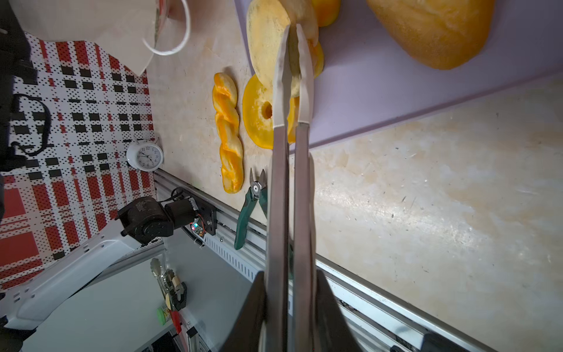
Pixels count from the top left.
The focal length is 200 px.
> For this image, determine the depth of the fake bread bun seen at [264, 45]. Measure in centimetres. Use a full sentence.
From the viewpoint of this photo, the fake bread bun seen at [264, 45] is 15.6cm away.
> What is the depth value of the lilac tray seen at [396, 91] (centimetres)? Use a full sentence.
The distance from the camera to the lilac tray seen at [396, 91] is 19.1cm.
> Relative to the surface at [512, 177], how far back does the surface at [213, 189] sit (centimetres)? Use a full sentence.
The extra depth of the surface at [213, 189] over the surface at [512, 177] is 30.4cm.
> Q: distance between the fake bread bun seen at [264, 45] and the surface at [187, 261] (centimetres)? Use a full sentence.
The estimated distance from the surface at [187, 261] to the fake bread bun seen at [264, 45] is 67.9cm.
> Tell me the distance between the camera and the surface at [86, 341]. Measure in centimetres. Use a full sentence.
In camera coordinates, the surface at [86, 341] has a depth of 67.0cm.
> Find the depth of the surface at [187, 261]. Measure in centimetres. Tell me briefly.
Measured from the camera, the surface at [187, 261] is 64.2cm away.
